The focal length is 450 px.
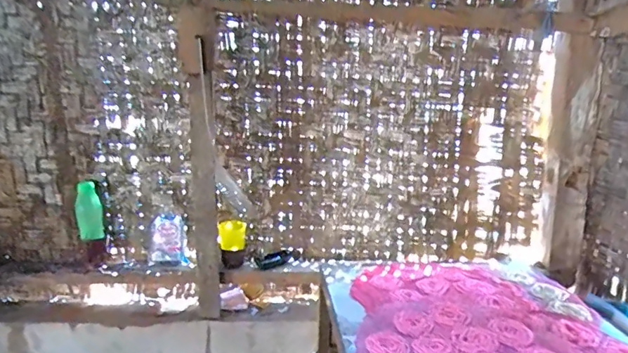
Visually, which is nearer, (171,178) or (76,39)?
(76,39)

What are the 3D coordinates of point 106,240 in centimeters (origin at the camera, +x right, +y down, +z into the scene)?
(-60.7, 18.6, 132.3)

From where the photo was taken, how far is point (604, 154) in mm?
1198

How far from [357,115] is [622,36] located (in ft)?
2.244

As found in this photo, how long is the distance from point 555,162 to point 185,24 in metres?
1.072

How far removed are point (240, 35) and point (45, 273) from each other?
0.854 meters

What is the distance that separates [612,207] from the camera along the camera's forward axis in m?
1.199

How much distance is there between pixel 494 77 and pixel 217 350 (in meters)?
1.116

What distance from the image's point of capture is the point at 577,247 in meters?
1.285

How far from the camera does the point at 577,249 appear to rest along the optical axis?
4.219 ft

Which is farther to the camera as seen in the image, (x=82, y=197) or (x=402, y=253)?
(x=402, y=253)

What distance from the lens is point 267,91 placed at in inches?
50.96

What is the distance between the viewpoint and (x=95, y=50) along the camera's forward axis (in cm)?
112.3

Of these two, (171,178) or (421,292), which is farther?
(171,178)

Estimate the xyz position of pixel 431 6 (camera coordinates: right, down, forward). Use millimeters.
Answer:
(330, -476, 1270)

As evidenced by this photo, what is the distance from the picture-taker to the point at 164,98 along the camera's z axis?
1.230 metres

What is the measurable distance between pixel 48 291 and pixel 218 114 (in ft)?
2.370

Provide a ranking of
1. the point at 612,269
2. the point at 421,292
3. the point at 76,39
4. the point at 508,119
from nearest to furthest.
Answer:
the point at 421,292, the point at 76,39, the point at 612,269, the point at 508,119

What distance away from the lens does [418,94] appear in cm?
134.0

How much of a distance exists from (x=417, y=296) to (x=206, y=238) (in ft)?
2.028

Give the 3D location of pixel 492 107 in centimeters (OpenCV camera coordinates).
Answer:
(52.7, -20.3, 133.9)

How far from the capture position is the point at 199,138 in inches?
43.95

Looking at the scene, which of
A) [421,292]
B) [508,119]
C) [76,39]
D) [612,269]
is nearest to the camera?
[421,292]
